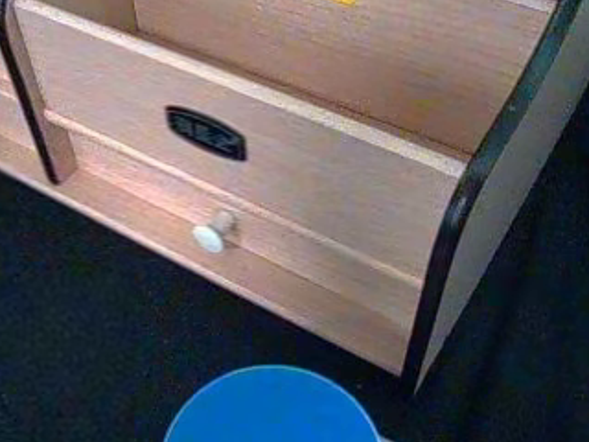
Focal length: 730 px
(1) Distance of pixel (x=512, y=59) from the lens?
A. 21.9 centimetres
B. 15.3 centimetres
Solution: A
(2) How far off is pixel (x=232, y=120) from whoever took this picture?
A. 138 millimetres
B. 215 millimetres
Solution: B
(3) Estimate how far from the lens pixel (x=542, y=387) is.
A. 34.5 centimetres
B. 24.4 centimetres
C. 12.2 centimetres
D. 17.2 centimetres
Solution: B
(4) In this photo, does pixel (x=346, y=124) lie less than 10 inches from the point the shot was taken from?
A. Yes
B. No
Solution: A
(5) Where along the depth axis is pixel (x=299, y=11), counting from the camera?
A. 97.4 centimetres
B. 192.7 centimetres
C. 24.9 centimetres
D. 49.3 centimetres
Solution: C
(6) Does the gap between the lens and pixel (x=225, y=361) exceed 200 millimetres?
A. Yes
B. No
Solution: A
